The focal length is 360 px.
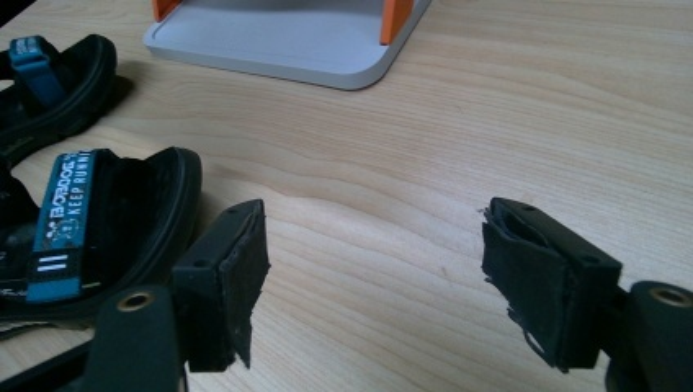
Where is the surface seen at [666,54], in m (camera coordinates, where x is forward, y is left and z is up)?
(0.189, -0.171, 0.076)

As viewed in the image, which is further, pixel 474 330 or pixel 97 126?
pixel 97 126

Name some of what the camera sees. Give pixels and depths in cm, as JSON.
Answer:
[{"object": "white two-level stand", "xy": [270, 41], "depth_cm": 26.7}]

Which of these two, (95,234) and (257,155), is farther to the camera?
(257,155)

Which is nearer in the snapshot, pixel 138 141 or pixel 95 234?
pixel 95 234

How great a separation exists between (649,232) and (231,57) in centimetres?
27.5

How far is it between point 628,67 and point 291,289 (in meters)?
0.21

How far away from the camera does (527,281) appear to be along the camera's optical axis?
0.264 feet

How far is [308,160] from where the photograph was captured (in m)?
0.21

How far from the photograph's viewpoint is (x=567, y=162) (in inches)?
6.73

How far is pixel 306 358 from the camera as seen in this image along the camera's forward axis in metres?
0.15

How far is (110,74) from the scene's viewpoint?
284mm

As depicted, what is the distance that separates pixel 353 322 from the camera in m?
0.16

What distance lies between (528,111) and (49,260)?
0.778ft

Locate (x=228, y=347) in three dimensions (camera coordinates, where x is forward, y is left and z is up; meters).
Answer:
(0.070, 0.023, -0.030)

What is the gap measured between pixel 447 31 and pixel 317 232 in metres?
0.17

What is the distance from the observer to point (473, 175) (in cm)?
18.0

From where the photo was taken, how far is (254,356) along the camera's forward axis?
16.0cm
